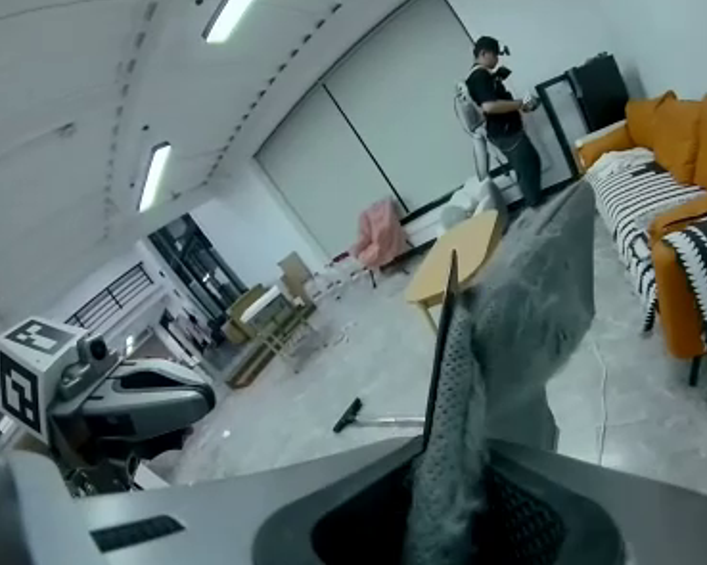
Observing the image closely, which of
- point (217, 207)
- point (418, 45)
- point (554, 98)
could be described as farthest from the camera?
point (217, 207)

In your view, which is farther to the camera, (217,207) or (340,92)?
(217,207)

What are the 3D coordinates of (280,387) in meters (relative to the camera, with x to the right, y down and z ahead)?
(-0.805, 1.099, 3.054)

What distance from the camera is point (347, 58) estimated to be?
303.3 centimetres

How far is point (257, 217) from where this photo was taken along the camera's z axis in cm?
507.8

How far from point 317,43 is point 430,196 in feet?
7.462

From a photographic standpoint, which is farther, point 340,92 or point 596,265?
point 340,92

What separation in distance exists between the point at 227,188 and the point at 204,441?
3936 millimetres

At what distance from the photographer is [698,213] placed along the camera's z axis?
397 mm

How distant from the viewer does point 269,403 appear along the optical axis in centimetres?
291.8

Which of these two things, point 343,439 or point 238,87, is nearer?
point 343,439

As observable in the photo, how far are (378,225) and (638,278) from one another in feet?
10.178

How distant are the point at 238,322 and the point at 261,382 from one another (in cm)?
194.6

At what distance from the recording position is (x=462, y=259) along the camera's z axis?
1.420 metres

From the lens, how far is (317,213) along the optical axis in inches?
179.58

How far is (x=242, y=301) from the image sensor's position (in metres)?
5.282

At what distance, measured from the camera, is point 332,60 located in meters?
3.022

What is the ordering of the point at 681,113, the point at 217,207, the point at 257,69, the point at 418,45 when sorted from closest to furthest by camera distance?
the point at 681,113, the point at 418,45, the point at 257,69, the point at 217,207

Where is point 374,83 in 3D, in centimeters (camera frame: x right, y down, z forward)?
(12.8, -230.5, 305.2)

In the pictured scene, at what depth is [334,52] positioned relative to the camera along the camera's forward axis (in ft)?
9.674

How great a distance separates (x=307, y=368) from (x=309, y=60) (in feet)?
11.455

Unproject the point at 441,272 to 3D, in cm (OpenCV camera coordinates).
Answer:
(45.3, -5.3, 145.8)

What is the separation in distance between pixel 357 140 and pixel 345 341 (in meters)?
2.487
